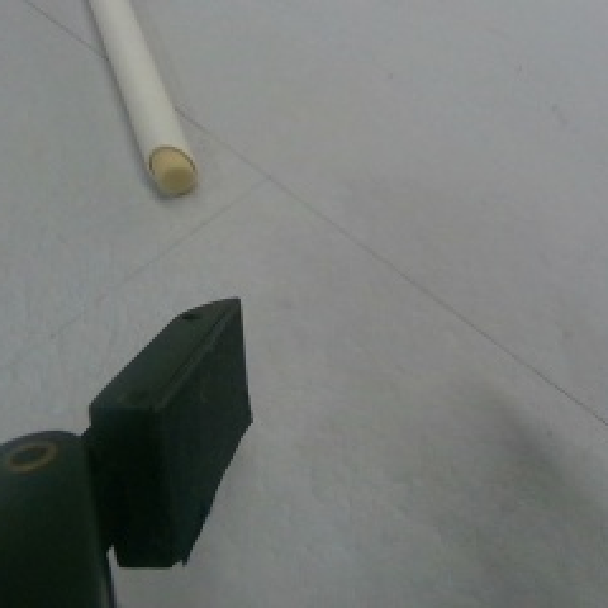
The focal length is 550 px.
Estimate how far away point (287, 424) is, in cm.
12.1
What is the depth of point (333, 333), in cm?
13.4
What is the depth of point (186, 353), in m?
0.076
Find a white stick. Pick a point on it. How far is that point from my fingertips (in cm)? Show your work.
Where the fingertips would meet: pixel (425, 335), depth ~ 11.2 cm
White stick: pixel (143, 97), depth ~ 15.9 cm
Ahead = object depth - fingertip depth = 15.9 - 11.2 = 4.7 cm
Right of the fingertips ~ -7.8 cm
Down from the fingertips ~ -6.6 cm
Straight-line distance = sqrt(ahead**2 + right**2 + down**2) = sqrt(4.7**2 + (-7.8)**2 + (-6.6)**2) = 11.2 cm
